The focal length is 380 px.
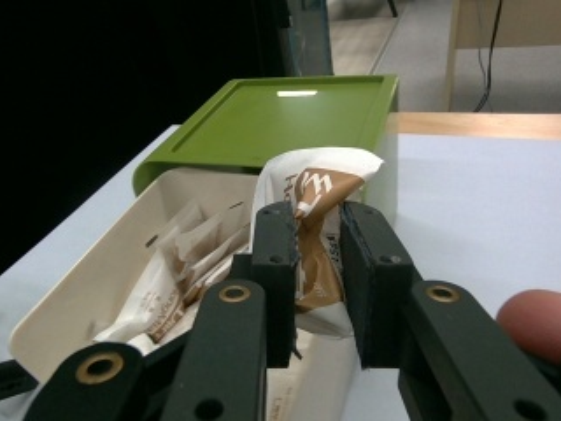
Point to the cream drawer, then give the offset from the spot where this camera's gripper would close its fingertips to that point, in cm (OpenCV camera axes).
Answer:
[79,290], offset (-11.4, 3.5, 8.6)

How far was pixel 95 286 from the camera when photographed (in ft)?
0.676

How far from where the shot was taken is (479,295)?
0.264 metres

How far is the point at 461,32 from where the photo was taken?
1.367m

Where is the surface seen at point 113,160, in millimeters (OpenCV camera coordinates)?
(-464, -139, 1058)

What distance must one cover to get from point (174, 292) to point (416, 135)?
1.054 feet

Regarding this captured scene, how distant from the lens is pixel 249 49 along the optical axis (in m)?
1.235

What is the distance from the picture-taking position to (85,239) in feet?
1.310

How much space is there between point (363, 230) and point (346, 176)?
0.031m

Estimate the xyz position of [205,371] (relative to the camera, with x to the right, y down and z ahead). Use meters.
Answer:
(-0.010, 0.022, 0.053)

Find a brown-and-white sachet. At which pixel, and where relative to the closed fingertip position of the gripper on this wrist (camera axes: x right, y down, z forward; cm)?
[316,202], offset (0.0, -0.9, -0.8)

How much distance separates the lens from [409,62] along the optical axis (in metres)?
2.144

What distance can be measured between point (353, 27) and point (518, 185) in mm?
2813

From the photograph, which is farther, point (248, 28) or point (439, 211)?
point (248, 28)

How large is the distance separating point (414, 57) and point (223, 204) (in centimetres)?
228.5

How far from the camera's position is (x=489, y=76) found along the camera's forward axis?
1765 mm

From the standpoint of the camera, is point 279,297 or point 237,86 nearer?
point 279,297

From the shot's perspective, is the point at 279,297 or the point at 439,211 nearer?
the point at 279,297

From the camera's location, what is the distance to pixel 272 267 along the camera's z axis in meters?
0.076
